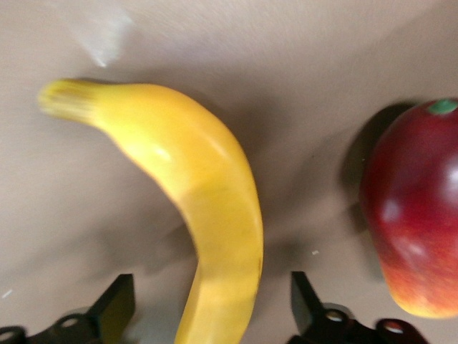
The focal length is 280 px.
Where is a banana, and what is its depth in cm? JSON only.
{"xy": [162, 129], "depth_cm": 10.9}
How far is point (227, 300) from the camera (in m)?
0.137
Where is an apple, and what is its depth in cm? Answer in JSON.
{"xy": [409, 182], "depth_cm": 11.5}
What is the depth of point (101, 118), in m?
0.111
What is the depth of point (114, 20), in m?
0.116
